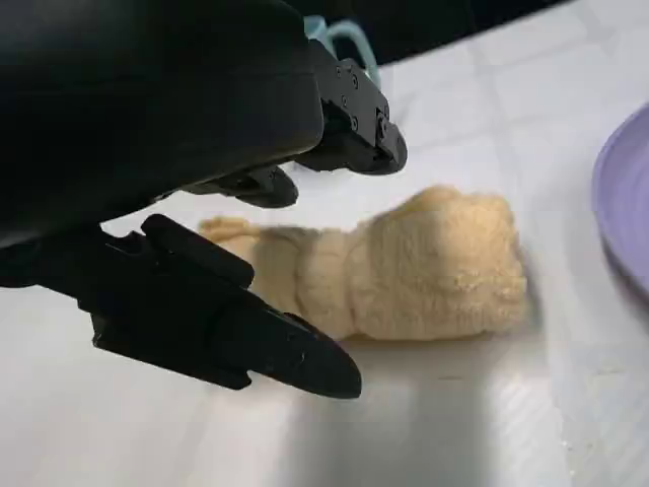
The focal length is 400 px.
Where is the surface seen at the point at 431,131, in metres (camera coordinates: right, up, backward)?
(0.081, 0.092, -0.320)

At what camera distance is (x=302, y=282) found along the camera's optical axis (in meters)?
0.180

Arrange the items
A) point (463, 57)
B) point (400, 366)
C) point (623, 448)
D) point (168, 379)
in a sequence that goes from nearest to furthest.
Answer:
point (623, 448) < point (400, 366) < point (168, 379) < point (463, 57)

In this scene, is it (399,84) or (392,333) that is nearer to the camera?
(392,333)

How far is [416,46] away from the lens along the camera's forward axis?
2.218ft

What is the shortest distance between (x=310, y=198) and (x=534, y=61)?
0.218 meters

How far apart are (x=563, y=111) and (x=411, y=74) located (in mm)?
181

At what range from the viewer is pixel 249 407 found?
0.210 metres

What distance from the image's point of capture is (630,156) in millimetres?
197

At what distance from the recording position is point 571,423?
0.472 feet

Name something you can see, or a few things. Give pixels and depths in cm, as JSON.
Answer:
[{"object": "towel", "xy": [406, 268], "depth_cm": 16.5}]

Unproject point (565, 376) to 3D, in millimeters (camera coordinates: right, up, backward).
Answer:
(93, -52, -155)

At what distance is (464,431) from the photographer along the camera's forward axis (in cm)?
15.8

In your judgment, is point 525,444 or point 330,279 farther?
point 330,279

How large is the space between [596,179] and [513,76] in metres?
0.181

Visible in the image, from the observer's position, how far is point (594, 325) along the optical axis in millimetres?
164

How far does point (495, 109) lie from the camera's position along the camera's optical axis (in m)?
0.305

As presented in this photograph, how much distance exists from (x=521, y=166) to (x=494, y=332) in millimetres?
121
